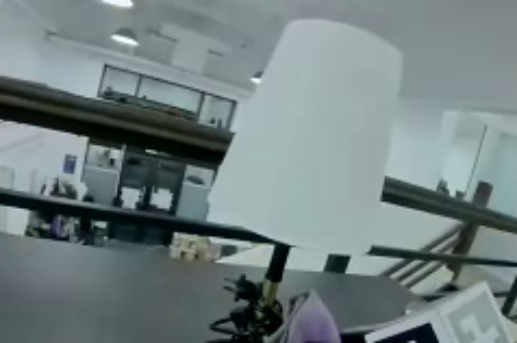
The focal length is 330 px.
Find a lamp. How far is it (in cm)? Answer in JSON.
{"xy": [305, 148], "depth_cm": 23.9}
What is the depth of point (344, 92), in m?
0.24
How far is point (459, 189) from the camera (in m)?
4.81
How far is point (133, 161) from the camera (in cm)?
698.7
